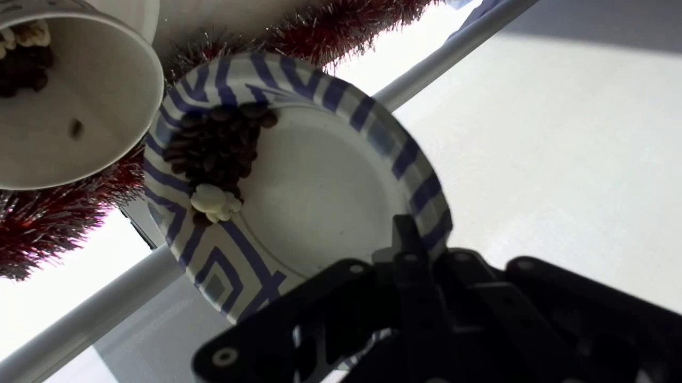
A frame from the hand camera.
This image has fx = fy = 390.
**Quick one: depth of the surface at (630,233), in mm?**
523 millimeters

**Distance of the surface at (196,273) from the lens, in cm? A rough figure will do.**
21 centimeters

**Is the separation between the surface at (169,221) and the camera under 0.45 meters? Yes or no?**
yes

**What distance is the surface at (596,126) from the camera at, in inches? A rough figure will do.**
24 inches

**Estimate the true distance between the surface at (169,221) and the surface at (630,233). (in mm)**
572 millimeters

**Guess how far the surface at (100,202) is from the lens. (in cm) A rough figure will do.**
34 centimeters

